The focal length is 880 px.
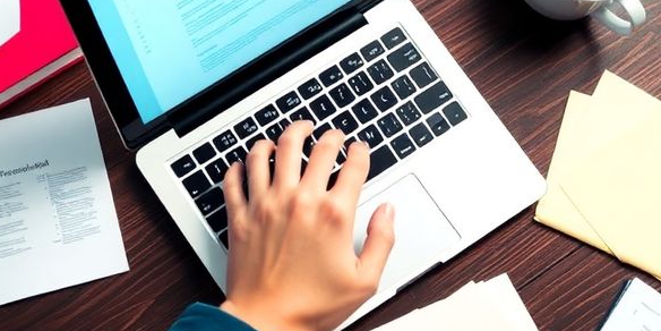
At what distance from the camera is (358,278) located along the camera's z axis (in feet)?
2.35

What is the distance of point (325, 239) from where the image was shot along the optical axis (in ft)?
2.35

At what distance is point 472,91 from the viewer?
81 centimetres

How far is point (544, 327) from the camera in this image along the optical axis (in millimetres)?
807

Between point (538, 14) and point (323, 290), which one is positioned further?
point (538, 14)

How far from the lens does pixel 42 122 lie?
0.80 meters

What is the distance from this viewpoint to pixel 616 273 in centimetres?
82

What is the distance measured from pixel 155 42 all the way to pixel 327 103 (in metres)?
0.16

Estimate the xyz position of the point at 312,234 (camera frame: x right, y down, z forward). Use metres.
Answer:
(-0.01, 0.06, 0.72)

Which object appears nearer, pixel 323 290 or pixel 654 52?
pixel 323 290

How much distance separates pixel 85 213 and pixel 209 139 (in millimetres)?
131

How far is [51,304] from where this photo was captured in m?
0.79

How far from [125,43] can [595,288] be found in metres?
0.47

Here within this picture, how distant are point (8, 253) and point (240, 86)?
0.82 feet

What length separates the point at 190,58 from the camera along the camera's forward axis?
0.74 m

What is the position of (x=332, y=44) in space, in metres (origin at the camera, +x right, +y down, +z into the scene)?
(0.00, -0.11, 0.80)

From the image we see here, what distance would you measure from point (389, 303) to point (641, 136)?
0.95 feet

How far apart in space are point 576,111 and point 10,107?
53 cm

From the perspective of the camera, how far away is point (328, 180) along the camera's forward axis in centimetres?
77

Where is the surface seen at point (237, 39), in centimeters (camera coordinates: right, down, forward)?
(-8, -11, 75)
